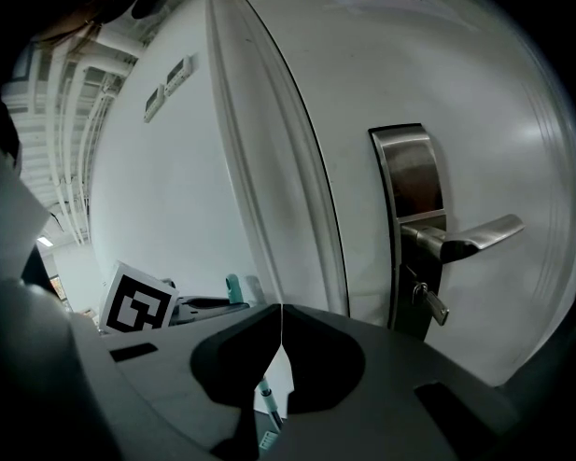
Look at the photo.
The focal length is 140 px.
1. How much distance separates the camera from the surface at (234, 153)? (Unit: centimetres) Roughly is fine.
15 cm.
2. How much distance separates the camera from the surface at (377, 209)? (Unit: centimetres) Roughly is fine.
14 cm.
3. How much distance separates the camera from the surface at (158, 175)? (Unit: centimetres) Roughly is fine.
24 cm.
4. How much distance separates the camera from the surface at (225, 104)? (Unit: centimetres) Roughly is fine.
14 cm.
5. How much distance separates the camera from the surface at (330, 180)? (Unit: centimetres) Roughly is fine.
15 cm.
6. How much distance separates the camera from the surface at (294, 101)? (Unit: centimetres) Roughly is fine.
14 cm.
